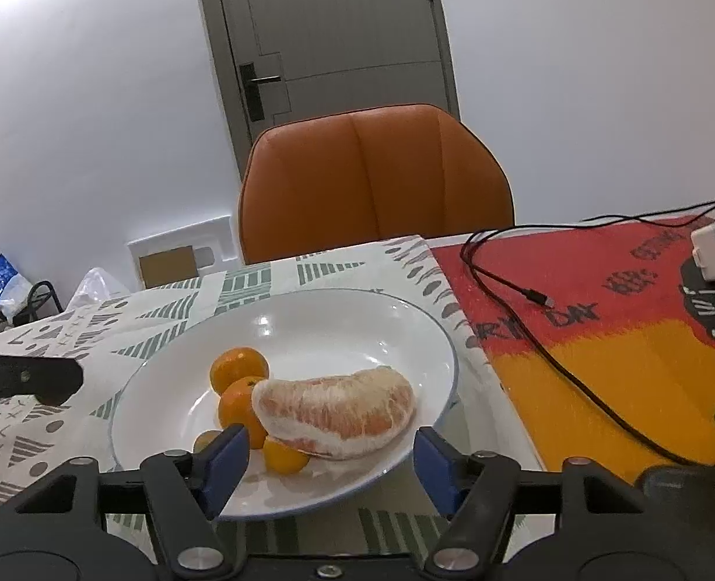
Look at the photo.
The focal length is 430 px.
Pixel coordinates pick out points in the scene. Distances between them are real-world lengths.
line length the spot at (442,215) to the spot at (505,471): 0.721 meters
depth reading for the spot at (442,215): 0.772 meters
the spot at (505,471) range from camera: 0.084 meters
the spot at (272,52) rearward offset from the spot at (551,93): 0.497 meters
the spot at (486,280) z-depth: 0.401 meters
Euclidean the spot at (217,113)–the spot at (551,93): 1.176 meters
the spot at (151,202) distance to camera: 1.603 meters
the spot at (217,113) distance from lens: 1.508 meters
